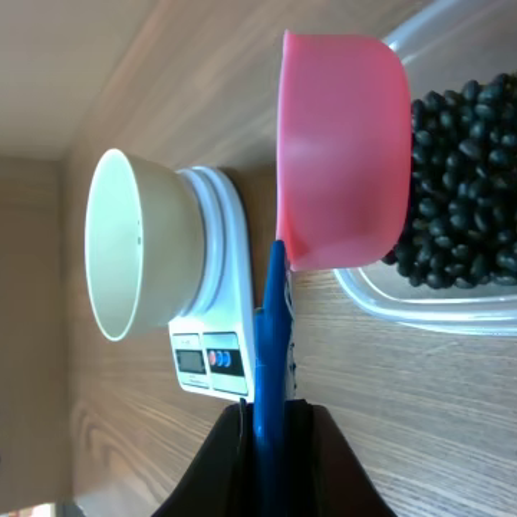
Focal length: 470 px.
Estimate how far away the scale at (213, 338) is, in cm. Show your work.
Actual span ≈ 21.3 cm
Opposite edges: (211, 168), (211, 395)
Span in the image = 395 − 168 = 227 px
Depth = focal length × actual span ÷ span in the image = 470 × 21.3 ÷ 227 = 44.1 cm
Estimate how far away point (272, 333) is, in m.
0.087
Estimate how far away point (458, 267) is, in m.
0.186
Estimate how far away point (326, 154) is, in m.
0.122
